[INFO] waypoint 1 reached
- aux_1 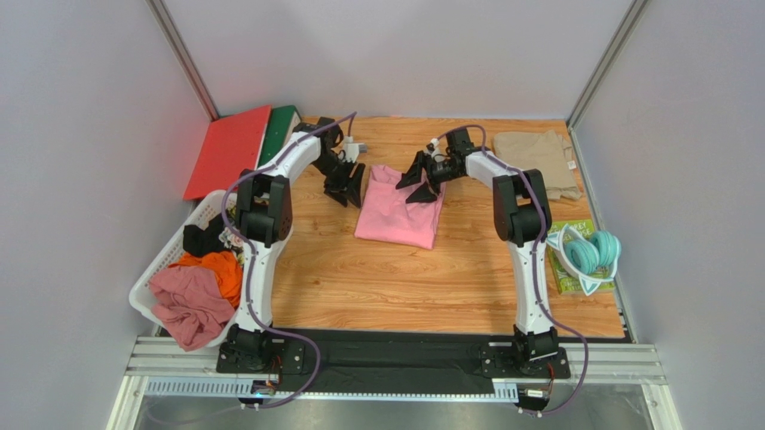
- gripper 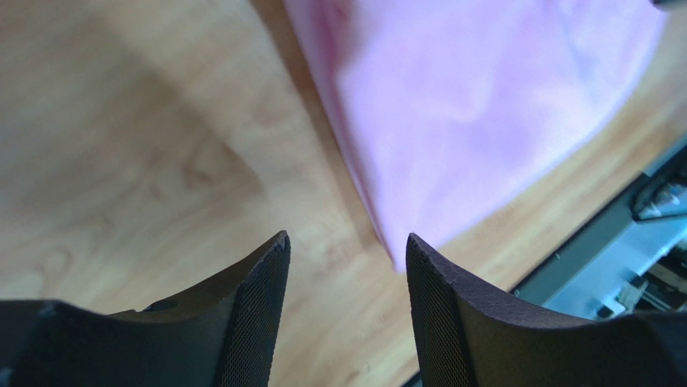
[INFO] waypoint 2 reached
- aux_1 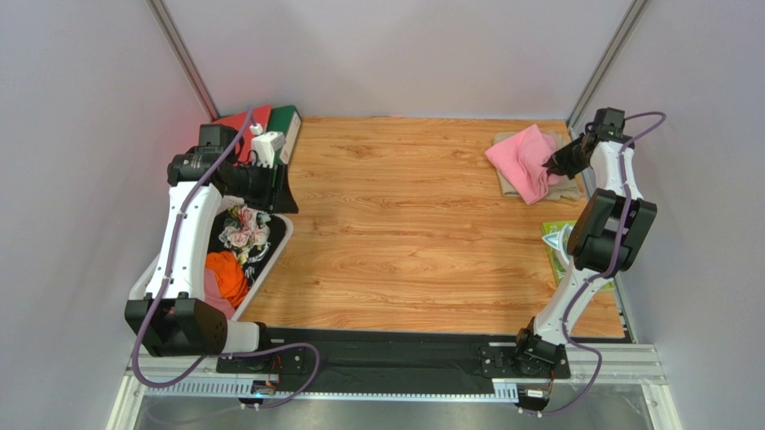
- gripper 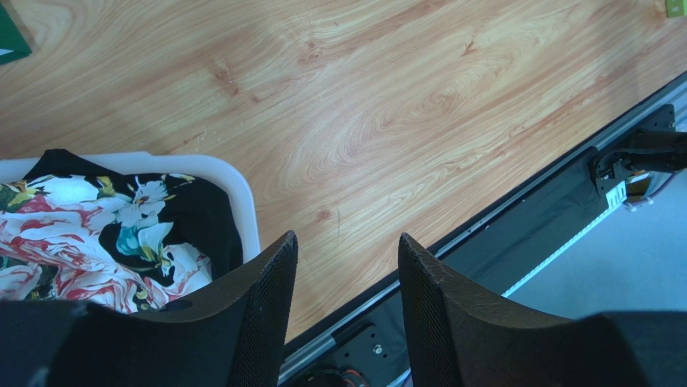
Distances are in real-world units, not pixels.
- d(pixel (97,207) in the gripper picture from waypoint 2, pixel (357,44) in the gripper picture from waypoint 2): 27.9 centimeters
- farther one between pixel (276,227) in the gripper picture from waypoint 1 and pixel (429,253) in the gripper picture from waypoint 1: Pixel (276,227) in the gripper picture from waypoint 1
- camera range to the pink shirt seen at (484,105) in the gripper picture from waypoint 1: 17.5 centimeters
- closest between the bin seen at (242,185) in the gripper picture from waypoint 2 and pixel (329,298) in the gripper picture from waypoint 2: The bin seen at (242,185) in the gripper picture from waypoint 2
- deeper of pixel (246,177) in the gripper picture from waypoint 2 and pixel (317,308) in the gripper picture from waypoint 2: Pixel (317,308) in the gripper picture from waypoint 2
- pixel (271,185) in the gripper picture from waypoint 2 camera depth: 36.1 centimeters
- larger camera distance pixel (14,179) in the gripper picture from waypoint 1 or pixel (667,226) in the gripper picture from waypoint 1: Pixel (667,226) in the gripper picture from waypoint 1
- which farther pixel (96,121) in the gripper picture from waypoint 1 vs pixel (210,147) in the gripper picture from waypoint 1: Pixel (210,147) in the gripper picture from waypoint 1
